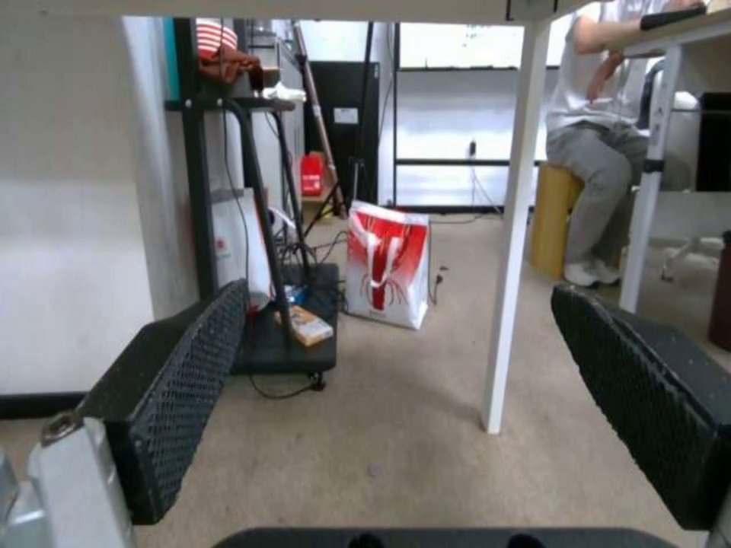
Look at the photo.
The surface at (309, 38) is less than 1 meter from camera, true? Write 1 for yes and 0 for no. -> 0
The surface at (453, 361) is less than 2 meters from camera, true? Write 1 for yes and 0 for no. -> 1
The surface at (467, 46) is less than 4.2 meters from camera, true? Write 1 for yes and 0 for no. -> 1
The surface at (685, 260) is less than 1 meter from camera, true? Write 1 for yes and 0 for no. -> 0
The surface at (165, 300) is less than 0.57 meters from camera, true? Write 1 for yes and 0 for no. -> 0
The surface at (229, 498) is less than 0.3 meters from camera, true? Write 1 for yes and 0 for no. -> 0
